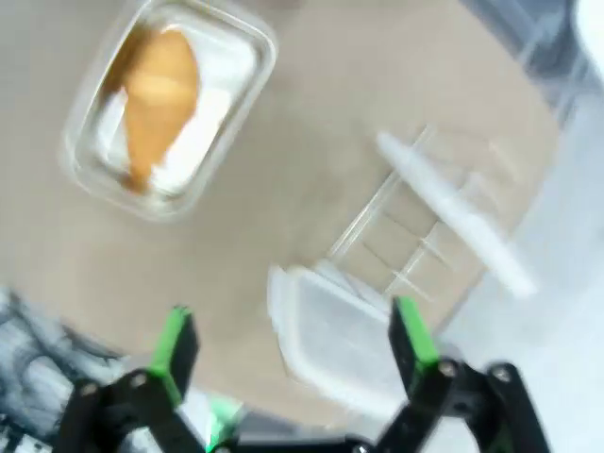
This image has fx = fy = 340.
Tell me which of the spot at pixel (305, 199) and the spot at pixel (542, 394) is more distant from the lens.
the spot at pixel (542, 394)

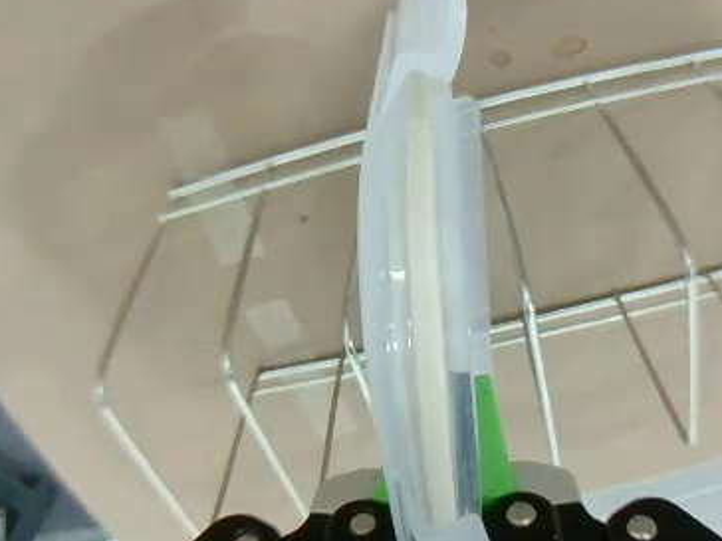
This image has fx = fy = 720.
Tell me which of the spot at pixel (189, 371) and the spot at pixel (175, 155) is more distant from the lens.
the spot at pixel (189, 371)

